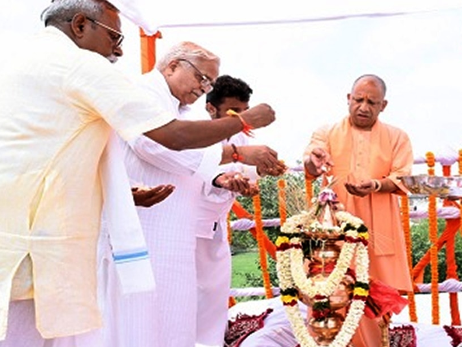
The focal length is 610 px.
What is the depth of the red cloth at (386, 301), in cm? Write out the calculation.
Edge pixels: (365, 302), (408, 302)
Physical size ≈ 23.8 cm
Size in pixels = 408 - 365 = 43 px
Depth = focal length · physical size / size in pixels = 610 · 23.8 / 43 = 337.6 cm
